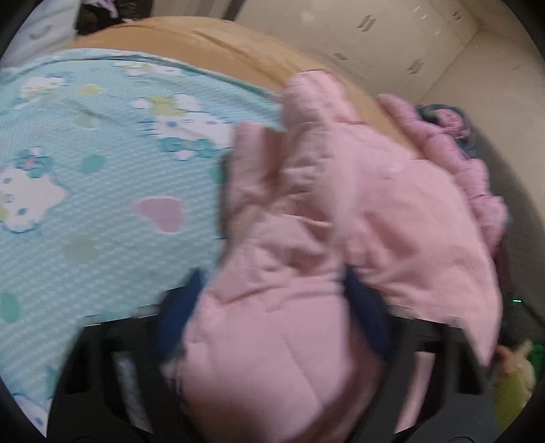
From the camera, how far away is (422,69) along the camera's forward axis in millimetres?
1562

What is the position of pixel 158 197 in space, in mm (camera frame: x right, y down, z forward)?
(-78, -13, 128)

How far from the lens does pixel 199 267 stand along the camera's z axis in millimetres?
118

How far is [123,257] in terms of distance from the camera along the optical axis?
96 millimetres

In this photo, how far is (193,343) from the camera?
70 millimetres

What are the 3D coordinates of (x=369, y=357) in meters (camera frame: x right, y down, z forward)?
(0.039, 0.057, 0.064)

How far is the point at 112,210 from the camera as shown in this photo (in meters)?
0.106

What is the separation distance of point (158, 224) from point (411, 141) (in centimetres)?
139.0

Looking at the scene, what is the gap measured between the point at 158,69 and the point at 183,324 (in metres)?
0.312

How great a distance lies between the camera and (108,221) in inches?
3.98

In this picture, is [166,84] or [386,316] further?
[166,84]

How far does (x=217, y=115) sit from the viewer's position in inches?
8.23

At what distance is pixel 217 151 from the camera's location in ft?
0.591

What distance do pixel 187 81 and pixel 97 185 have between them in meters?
0.196

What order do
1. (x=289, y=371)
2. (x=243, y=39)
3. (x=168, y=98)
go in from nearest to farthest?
(x=289, y=371) < (x=168, y=98) < (x=243, y=39)

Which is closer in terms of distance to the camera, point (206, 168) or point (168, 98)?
point (206, 168)

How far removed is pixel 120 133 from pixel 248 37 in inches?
35.97

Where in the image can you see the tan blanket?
(211, 37)
